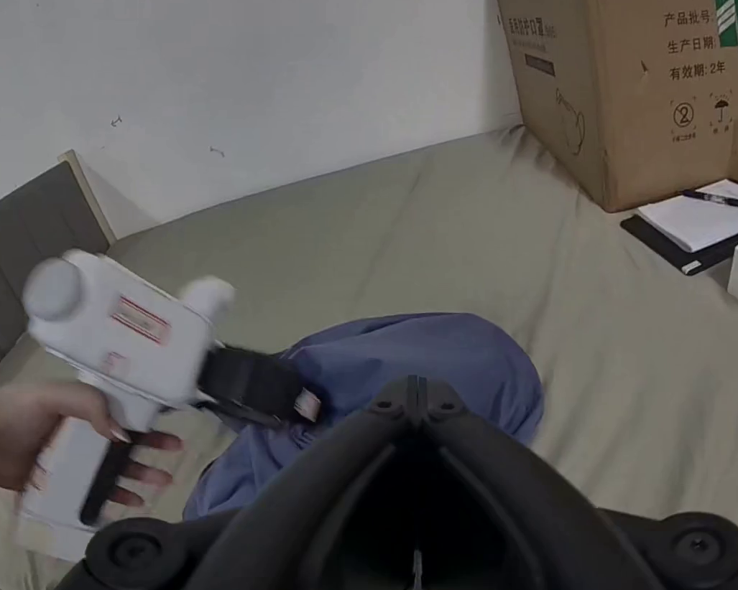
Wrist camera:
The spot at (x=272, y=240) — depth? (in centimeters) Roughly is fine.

About 88 cm from the camera.

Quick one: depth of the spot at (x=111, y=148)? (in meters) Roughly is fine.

1.19 m or so.

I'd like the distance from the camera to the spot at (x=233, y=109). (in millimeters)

Estimated at 1097 mm.

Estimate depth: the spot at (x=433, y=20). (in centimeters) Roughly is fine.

Roughly 91 cm.

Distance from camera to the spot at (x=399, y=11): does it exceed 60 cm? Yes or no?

Yes

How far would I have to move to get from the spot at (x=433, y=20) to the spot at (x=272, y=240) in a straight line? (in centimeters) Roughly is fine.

Estimated: 72 cm.

